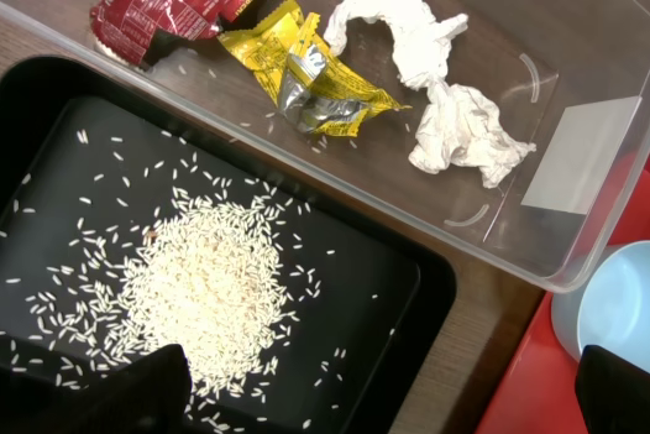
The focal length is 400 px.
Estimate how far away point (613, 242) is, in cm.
34.7
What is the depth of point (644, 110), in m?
0.23
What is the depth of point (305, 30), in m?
0.23
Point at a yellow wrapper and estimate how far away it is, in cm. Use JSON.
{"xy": [271, 47], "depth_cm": 24.6}
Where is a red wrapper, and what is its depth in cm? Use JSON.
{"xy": [129, 20], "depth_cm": 21.2}
